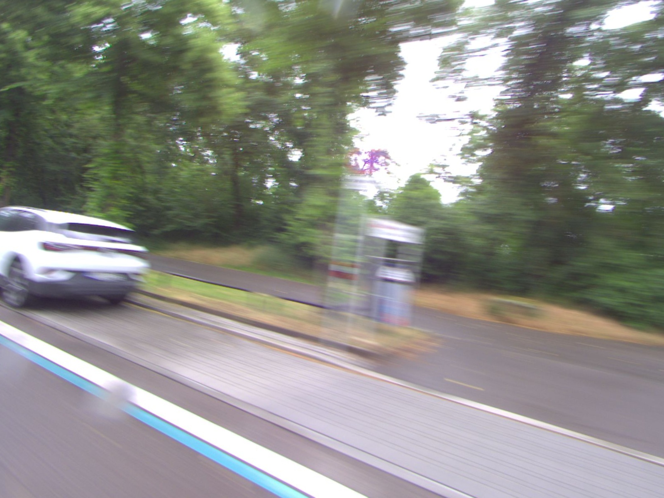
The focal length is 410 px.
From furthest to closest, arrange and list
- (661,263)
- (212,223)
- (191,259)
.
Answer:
(212,223) → (191,259) → (661,263)

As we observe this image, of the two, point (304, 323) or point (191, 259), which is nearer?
point (304, 323)

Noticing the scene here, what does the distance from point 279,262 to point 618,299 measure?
1108 cm

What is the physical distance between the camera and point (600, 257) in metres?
10.2

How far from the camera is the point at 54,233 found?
6913 mm

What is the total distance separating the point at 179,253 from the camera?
18.3 metres

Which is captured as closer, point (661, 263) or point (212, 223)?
point (661, 263)

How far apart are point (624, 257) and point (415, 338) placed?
24.7 ft

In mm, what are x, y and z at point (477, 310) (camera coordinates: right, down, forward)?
(3975, 1604, 10869)

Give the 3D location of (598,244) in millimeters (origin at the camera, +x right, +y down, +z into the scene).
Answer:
(7221, -129, 10661)

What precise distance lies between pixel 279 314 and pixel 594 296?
9.30 meters

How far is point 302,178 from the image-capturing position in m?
17.8

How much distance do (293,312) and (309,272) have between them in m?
6.88

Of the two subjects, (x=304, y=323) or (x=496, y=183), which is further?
(x=496, y=183)

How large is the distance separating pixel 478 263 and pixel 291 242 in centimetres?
664

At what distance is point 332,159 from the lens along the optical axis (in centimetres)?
799

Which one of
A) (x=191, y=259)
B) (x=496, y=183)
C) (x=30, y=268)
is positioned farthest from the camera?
(x=191, y=259)

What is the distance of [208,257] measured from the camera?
1747 centimetres

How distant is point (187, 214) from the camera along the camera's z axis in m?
19.6

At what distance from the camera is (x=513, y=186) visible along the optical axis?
1323 centimetres

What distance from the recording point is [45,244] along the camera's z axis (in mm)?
6796

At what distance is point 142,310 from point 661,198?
1303 centimetres

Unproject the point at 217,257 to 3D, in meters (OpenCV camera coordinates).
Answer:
(-4.78, 0.35, 17.45)
